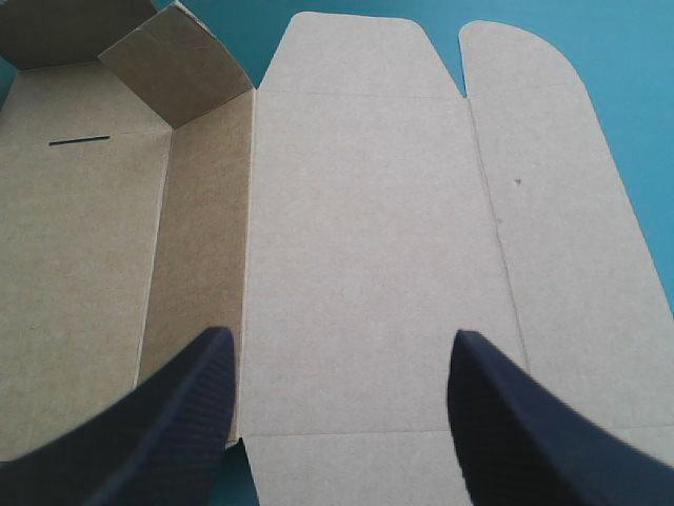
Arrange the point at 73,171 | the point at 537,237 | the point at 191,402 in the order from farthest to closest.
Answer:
the point at 73,171 → the point at 537,237 → the point at 191,402

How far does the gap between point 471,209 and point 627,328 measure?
0.430 feet

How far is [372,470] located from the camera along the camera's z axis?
303mm

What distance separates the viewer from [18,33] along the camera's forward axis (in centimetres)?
49.3

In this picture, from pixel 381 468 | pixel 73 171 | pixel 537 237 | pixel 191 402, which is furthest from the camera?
pixel 73 171

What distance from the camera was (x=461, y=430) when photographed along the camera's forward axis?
0.364ft

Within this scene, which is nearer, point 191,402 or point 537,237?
point 191,402

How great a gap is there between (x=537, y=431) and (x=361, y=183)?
33.2 centimetres

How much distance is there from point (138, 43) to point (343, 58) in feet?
0.562

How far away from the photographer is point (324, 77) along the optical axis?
0.453 meters

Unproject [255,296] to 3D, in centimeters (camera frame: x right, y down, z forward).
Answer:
(-5.4, 4.5, 34.7)

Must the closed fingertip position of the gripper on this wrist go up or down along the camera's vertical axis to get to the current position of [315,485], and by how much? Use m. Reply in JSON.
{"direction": "down", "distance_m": 0.113}

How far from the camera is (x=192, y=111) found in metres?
0.462

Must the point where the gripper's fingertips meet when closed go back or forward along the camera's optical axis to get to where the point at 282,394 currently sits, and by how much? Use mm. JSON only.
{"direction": "forward", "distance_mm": 196}

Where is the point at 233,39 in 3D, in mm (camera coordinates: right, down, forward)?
(-103, -190, 526)

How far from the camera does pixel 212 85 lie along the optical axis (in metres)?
0.440

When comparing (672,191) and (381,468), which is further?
(672,191)

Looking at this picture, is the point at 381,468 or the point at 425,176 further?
the point at 425,176

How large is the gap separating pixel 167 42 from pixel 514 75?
0.294 metres

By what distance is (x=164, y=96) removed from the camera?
0.452 meters

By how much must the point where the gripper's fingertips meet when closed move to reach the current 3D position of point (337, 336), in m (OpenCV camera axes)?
(0.000, 0.039, 0.218)

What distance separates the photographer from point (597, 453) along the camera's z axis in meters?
0.073

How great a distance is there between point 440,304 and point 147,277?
0.739 feet

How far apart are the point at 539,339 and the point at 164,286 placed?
0.271m

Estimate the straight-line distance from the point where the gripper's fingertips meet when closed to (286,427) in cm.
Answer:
20.8

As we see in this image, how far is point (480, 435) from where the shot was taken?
0.099 metres

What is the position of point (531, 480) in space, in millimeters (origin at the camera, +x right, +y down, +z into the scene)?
(28, 36, 76)
